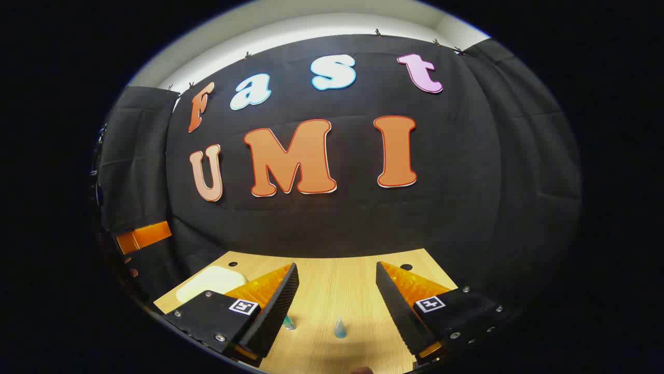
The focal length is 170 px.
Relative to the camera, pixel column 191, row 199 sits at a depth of 68.7 cm.
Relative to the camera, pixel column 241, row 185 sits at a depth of 63.9 cm.
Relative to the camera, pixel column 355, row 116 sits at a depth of 53.2 cm.
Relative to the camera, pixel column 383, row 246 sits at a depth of 67.6 cm.
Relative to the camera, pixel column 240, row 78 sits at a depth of 51.1 cm.
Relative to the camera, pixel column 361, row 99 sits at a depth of 51.2 cm.
